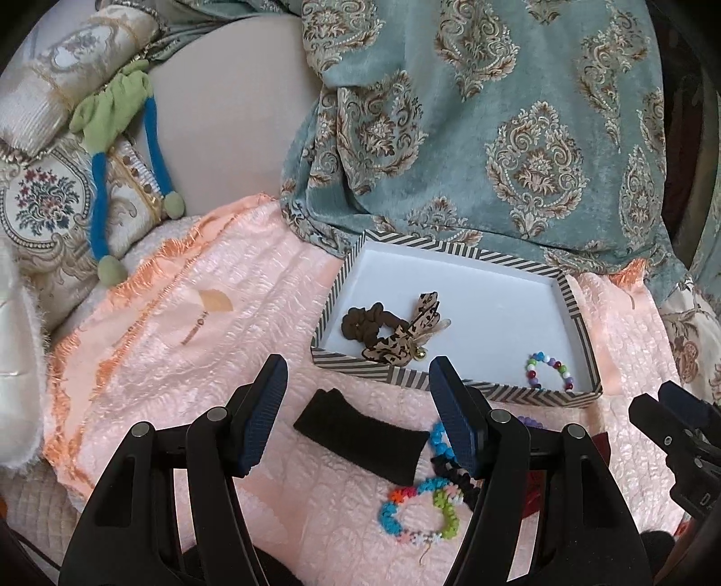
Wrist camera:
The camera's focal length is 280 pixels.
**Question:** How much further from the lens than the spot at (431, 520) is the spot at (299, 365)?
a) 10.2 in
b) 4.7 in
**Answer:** b

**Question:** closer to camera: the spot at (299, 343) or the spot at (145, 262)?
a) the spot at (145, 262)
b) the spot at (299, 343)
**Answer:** b

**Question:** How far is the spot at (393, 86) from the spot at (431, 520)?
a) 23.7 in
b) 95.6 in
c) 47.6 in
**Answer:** a

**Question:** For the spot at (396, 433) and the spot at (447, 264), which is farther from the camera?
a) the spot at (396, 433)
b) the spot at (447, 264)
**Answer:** b

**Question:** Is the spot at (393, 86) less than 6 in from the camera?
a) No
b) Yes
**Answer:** a

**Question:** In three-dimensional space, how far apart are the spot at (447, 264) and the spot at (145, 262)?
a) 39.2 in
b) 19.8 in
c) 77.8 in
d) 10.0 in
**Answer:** b

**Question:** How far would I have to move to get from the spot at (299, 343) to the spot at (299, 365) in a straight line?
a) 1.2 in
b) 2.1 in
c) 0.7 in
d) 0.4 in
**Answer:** a

